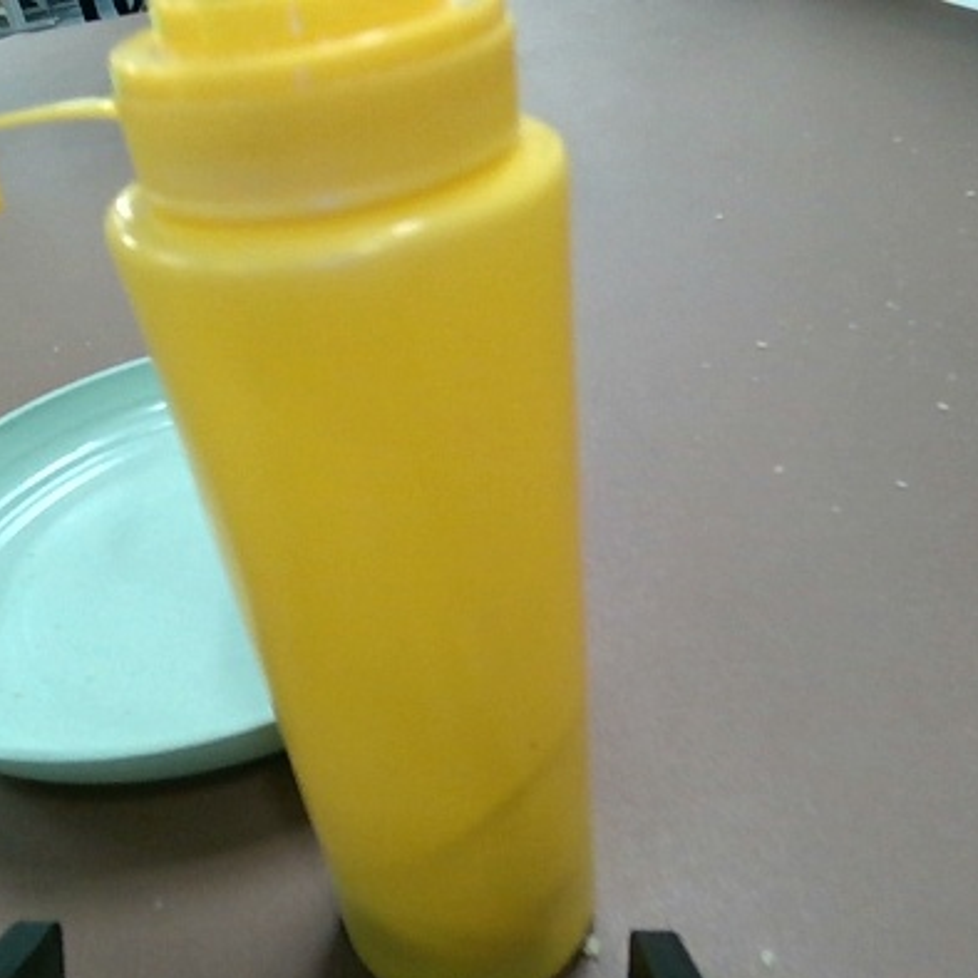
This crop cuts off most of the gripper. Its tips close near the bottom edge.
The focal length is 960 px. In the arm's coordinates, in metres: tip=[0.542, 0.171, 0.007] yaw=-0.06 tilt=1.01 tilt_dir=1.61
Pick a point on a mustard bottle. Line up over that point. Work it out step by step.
Mustard bottle: at (338, 229)
Going straight down, the gripper lands at: (355, 949)
Gap right in the picture ≈ 0.024 m
Gap up in the picture ≈ -0.011 m (measured in the arm's xy plane; from this camera angle, the point appears above the landing spot)
Picture right, in the arm's axes = (cos(yaw), sin(yaw)) = (cos(-0.06), sin(-0.06)) = (0.998, -0.060)
Picture up, in the arm's axes = (-sin(yaw), cos(yaw)) = (0.060, 0.998)
Move = gap right × picture right + gap up × picture up = 0.024 × (0.998, -0.060) + (-0.011) × (0.060, 0.998) = (0.023, -0.012) m
Goal = tip + move = (0.542, 0.171) + (0.023, -0.012) = (0.565, 0.159) m
Length of the move = √(0.023² + (-0.012)²) = 0.026 m
Already lined up (within 0.02 m)? 0.026 ≥ 0.02, so no
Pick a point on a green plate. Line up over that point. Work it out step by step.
Green plate: at (33, 614)
Going straight down, the gripper lands at: (355, 949)
Gap right in the picture ≈ -0.097 m
Gap up in the picture ≈ 0.116 m
Picture right, in the arm's axes = (cos(yaw), sin(yaw)) = (cos(-0.06), sin(-0.06)) = (0.998, -0.060)
Picture up, in the arm's axes = (-sin(yaw), cos(yaw)) = (0.060, 0.998)
Move = gap right × picture right + gap up × picture up = -0.097 × (0.998, -0.060) + 0.116 × (0.060, 0.998) = (-0.090, 0.122) m
Goal = tip + move = (0.542, 0.171) + (-0.090, 0.122) = (0.452, 0.293) m
Length of the move = √((-0.090)² + 0.122²) = 0.152 m
Already lined up (within 0.02 m)? 0.152 ≥ 0.02, so no
